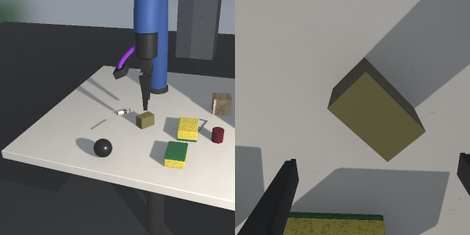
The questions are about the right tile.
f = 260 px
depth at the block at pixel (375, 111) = 16.1 centimeters
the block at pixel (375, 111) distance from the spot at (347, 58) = 5.0 centimeters
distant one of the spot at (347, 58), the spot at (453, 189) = the spot at (453, 189)
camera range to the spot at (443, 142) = 21.5 centimeters
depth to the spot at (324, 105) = 20.3 centimeters
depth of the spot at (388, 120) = 16.4 centimeters
